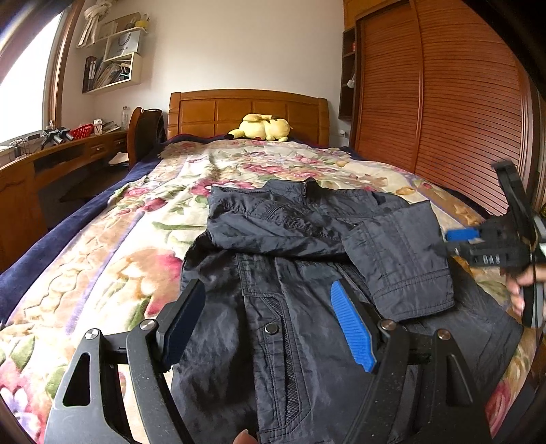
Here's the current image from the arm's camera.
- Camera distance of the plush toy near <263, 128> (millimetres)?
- The depth is 1431 millimeters.
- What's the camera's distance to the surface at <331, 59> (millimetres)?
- I'd say 1485 millimeters.
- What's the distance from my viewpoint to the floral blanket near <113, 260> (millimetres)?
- 291 millimeters from the camera.
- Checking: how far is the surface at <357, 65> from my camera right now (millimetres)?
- 1201 millimeters.
